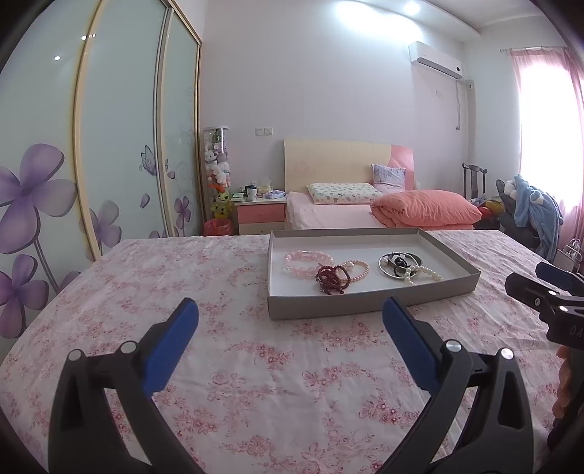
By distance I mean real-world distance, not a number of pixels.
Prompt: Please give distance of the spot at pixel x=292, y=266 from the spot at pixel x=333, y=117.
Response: About 220.0 cm

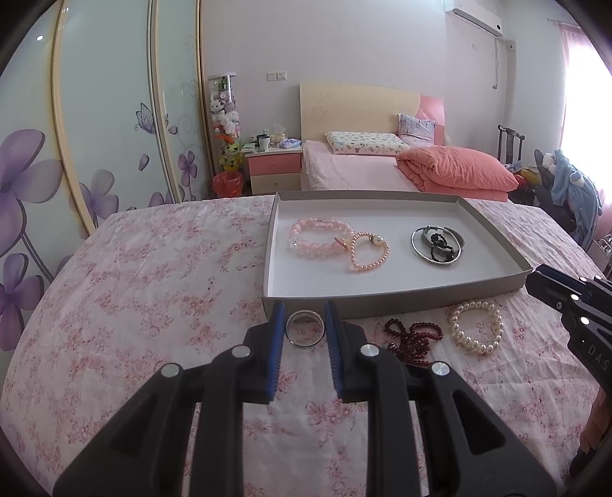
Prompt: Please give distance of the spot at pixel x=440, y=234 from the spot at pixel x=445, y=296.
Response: About 13.1 cm

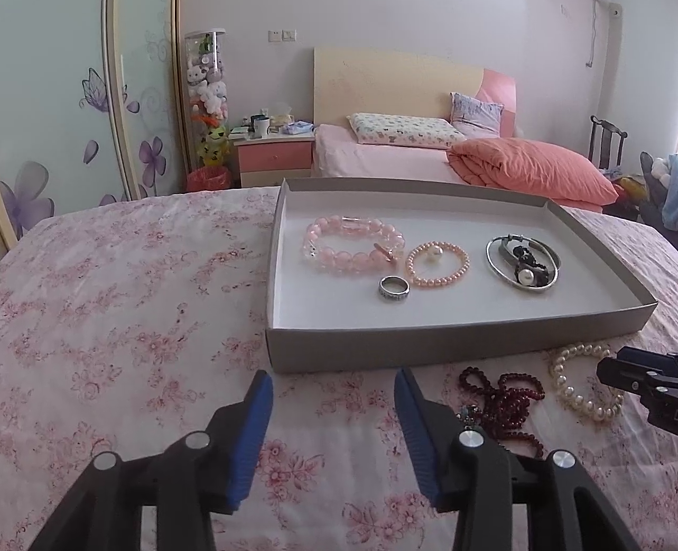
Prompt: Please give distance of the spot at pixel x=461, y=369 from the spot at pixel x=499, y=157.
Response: About 115.7 cm

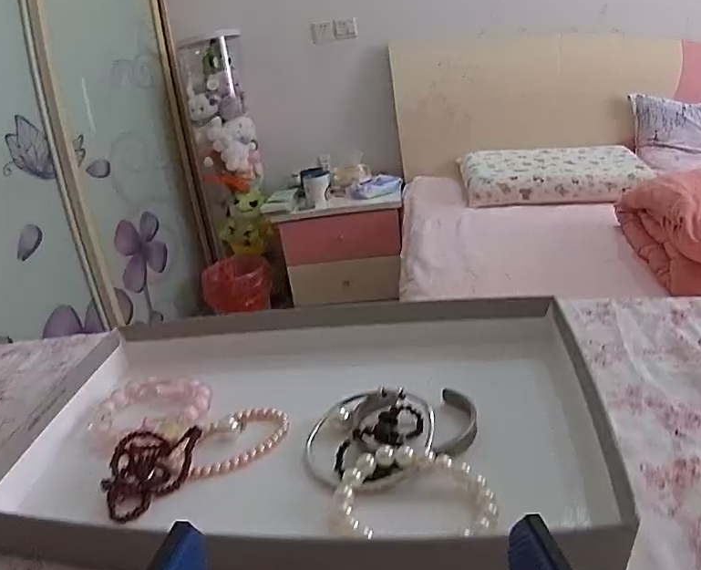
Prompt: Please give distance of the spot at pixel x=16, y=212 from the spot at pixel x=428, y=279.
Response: About 106.1 cm

